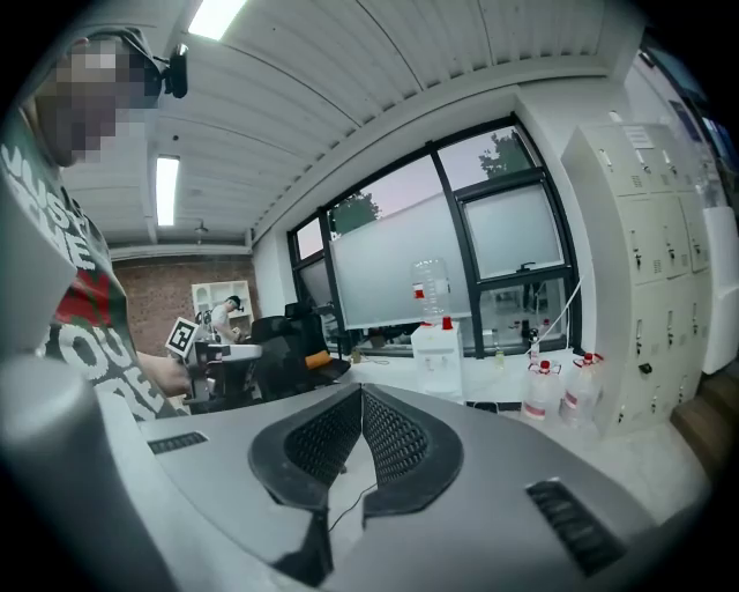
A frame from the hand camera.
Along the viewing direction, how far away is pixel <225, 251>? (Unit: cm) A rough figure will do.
267 cm or so.
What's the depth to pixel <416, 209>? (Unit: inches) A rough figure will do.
That's 66 in.
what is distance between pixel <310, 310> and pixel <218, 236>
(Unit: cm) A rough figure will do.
The distance is about 256 cm.
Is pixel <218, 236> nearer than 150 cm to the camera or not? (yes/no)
No
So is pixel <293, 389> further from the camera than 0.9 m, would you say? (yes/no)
Yes
